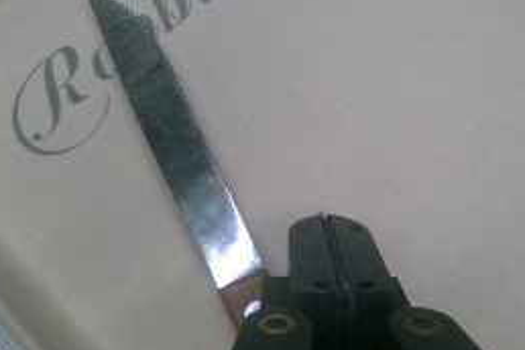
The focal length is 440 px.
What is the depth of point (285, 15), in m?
0.141
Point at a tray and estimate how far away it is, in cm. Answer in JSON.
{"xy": [477, 117], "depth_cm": 12.9}
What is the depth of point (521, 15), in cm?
14.1
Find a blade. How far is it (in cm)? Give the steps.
Pixel: (159, 106)
Opposite edges: (149, 139), (195, 118)
Apparent span = √((195 − 149)² + (139 − 118)²) = 51 px
True span ≈ 1.5 cm
Distance = focal length × true span ÷ apparent span = 440 × 1.5 ÷ 51 = 12.9 cm
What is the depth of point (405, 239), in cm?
11.8
